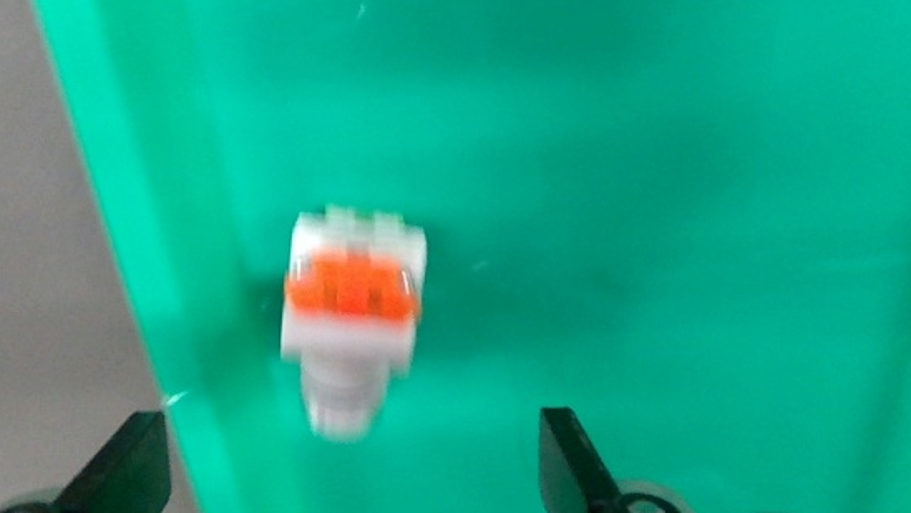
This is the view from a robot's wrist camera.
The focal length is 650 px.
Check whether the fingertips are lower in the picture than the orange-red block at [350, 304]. Yes
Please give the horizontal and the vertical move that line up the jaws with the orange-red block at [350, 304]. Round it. Left: 0 cm and up: 3 cm
